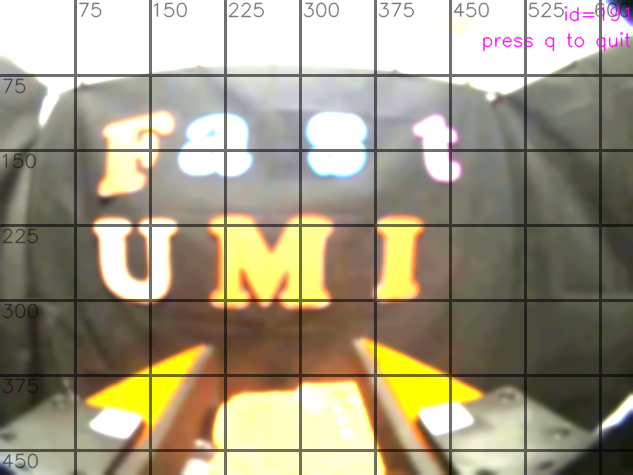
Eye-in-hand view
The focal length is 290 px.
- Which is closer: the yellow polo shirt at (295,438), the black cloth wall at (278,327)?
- the yellow polo shirt
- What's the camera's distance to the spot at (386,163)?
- ~0.947 meters
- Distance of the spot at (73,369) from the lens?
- ~0.677 meters
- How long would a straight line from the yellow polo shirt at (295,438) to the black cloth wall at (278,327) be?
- ~0.486 meters
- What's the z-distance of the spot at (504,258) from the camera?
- ~0.992 meters
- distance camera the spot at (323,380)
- ~0.865 meters
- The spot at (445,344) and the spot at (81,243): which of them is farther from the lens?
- the spot at (445,344)
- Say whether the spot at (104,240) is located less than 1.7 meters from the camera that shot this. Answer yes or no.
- yes
